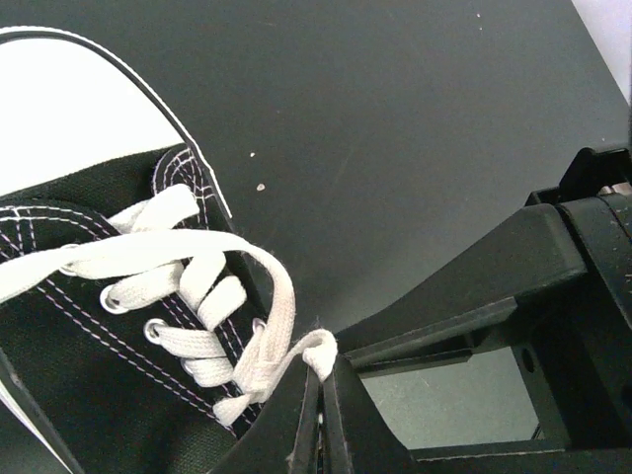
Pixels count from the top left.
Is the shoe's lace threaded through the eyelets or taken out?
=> The lace is threaded through the eyelets.
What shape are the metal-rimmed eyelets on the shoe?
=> Round, like small rings
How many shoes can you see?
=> You can see one shoe.
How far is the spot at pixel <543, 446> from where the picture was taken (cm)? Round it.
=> about 11 centimeters
